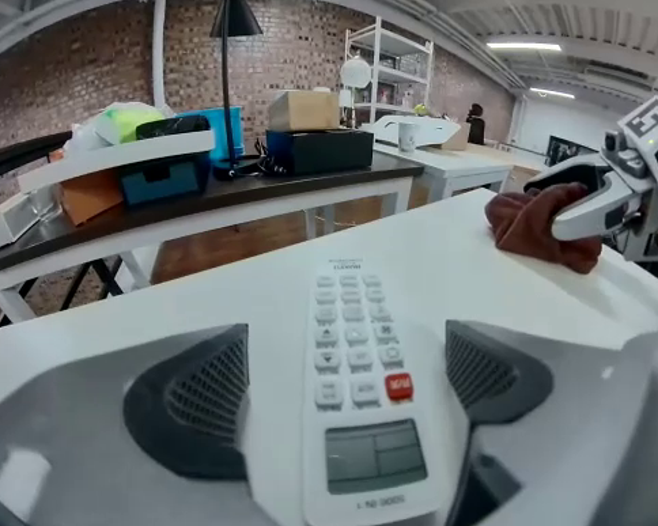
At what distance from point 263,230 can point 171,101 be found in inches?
65.79

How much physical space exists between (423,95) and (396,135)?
2497 mm

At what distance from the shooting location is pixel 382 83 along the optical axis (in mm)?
2067

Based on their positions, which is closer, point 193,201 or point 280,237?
point 193,201

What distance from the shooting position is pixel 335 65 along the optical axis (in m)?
1.803

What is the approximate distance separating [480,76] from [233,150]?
5.601 metres

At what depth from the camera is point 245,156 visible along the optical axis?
52.2 cm

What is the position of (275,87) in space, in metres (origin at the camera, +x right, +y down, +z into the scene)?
(-0.635, -1.893, 1.739)

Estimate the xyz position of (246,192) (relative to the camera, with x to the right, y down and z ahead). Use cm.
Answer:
(-14.3, -11.7, 32.8)

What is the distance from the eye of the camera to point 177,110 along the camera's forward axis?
1.472 metres

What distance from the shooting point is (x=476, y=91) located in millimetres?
2846

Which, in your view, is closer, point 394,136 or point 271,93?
point 394,136

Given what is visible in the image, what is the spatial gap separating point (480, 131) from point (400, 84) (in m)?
1.305

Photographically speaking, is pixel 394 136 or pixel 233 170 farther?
pixel 394 136

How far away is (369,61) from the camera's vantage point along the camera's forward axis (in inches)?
72.64

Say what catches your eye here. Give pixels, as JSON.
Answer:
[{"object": "remote control", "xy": [352, 345]}, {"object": "white table", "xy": [447, 250]}]

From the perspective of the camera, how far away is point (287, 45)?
1.477 metres

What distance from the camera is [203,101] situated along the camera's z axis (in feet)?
5.012
